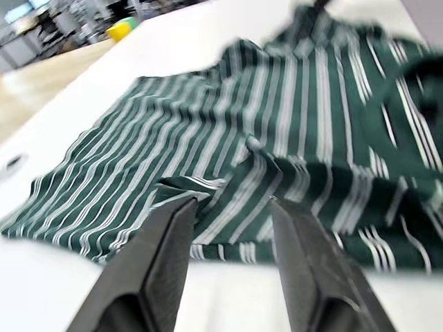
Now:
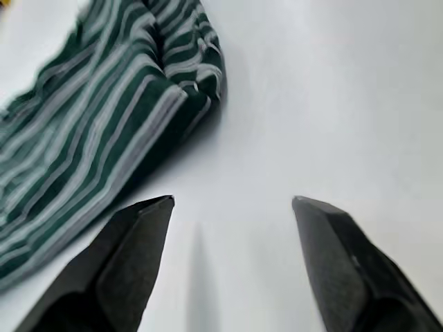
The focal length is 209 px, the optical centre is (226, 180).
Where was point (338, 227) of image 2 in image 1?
on the gripper
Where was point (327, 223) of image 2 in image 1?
on the gripper
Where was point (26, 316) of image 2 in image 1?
on the gripper
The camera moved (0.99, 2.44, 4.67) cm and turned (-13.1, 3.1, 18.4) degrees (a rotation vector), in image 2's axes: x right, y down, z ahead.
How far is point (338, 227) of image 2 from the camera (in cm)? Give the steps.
Match in image 1: it moves with the camera, so can't triangulate
Estimated depth ≈ 6.3 cm
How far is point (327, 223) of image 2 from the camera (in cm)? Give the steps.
Match in image 1: it moves with the camera, so can't triangulate
Estimated depth ≈ 6.6 cm
